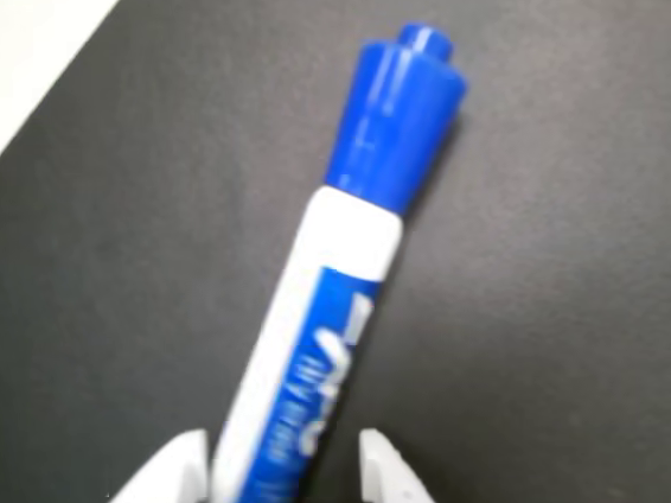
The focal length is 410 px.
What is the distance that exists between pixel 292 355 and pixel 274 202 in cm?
3.3

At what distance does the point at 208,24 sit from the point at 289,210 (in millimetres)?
43

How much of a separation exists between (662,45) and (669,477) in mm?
71

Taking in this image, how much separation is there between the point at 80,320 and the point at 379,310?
0.076 metres

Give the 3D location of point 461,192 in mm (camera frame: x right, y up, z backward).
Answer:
(23, 11, -74)

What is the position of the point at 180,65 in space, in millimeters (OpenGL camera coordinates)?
(-33, 40, -90)

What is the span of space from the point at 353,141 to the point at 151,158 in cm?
5.3

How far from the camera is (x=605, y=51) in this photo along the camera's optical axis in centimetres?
6.7

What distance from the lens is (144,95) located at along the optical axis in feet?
0.304

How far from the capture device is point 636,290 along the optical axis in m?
0.068

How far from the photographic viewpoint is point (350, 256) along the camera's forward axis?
65 mm

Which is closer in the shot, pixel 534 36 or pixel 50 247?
pixel 534 36

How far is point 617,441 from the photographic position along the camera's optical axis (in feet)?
0.229

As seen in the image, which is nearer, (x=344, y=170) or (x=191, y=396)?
(x=344, y=170)

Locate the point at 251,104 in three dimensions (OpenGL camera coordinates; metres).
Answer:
(-0.017, 0.030, -0.085)

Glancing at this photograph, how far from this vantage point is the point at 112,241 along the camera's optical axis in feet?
0.321

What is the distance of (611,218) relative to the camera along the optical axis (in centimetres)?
6.8

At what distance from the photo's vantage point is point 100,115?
96 mm

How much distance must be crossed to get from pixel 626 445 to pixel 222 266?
83 millimetres

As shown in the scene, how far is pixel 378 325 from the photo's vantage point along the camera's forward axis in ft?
0.264

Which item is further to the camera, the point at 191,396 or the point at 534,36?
the point at 191,396
